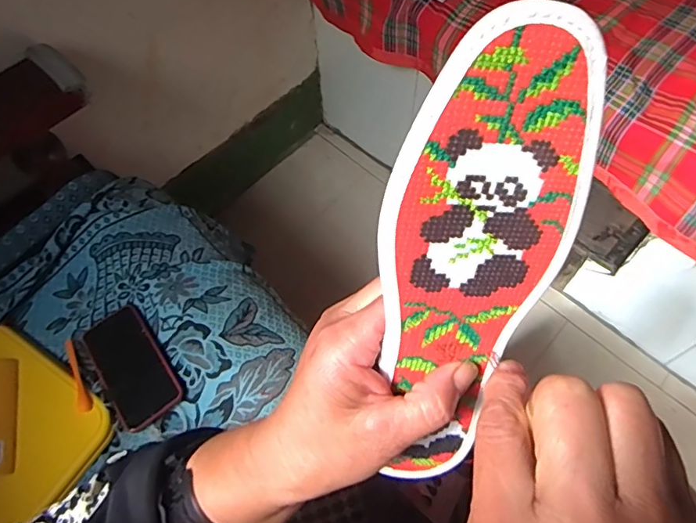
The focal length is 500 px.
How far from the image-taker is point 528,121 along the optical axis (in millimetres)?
163

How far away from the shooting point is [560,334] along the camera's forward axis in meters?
1.128

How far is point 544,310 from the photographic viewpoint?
115.2 centimetres

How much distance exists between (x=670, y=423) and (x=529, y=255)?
1.074m

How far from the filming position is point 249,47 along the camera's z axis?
100.4cm

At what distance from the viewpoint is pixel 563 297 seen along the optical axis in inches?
46.16

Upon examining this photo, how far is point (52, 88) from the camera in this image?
668 mm

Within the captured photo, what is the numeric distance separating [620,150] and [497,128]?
69.9 cm

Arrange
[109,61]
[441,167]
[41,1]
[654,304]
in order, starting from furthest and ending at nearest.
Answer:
1. [654,304]
2. [109,61]
3. [41,1]
4. [441,167]

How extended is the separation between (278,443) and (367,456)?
1.73 inches

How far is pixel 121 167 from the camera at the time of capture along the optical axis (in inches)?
38.14

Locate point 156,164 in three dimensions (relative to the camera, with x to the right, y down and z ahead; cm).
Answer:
(-39.6, -20.7, 104.6)

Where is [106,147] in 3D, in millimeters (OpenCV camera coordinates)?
(-436, -210, 911)

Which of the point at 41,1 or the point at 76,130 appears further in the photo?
the point at 76,130

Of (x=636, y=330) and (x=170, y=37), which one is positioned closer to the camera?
(x=170, y=37)

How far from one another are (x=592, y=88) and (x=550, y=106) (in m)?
0.014

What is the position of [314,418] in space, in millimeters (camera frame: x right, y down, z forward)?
(-14, 67, 229)

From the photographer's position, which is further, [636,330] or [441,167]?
[636,330]

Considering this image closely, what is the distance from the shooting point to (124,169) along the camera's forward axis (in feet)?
3.202

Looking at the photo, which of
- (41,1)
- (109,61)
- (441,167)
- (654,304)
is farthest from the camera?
(654,304)

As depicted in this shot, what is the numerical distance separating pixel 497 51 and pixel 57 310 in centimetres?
77.3

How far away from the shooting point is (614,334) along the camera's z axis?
3.626ft

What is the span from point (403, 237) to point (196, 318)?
1.860 ft
